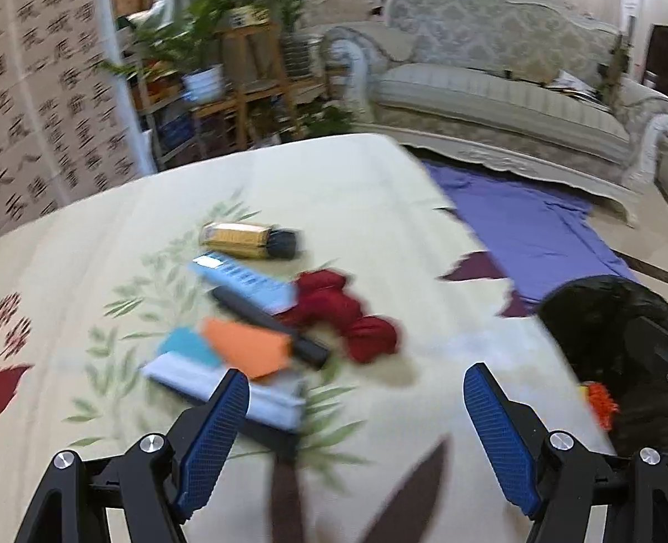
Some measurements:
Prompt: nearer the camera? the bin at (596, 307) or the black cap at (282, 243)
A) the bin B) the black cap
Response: B

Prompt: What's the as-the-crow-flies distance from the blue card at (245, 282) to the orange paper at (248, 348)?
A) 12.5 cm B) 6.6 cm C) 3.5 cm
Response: B

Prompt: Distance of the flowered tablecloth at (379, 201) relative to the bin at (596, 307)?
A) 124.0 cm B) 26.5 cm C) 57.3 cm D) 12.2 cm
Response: B

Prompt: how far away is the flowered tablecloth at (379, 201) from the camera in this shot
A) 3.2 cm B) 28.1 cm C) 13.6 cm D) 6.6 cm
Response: B

